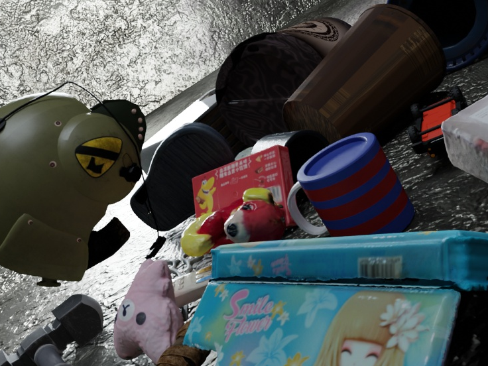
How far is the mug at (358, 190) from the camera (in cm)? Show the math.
Opposite edges: (287, 206), (413, 206)
True span ≈ 11.2 cm
Span in pixels = 413 - 287 = 126 px
Focal length ≈ 610 px
Depth = focal length · true span / span in pixels = 610 · 11.2 / 126 = 54.2 cm
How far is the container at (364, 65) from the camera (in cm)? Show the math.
Opposite edges: (400, 7), (292, 130)
True span ≈ 19.9 cm
Span in pixels = √((400 - 292)² + (130 - 7)²) = 164 px
Depth = focal length · true span / span in pixels = 610 · 19.9 / 164 = 74.0 cm
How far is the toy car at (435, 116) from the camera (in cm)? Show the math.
Opposite edges: (455, 85), (425, 153)
True span ≈ 7.1 cm
Span in pixels = √((455 - 425)² + (153 - 85)²) = 74 px
Depth = focal length · true span / span in pixels = 610 · 7.1 / 74 = 58.5 cm
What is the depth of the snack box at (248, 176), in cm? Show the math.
Opposite edges: (192, 181), (294, 182)
True span ≈ 11.4 cm
Span in pixels = √((294 - 192)² + (182 - 181)²) = 102 px
Depth = focal length · true span / span in pixels = 610 · 11.4 / 102 = 68.2 cm
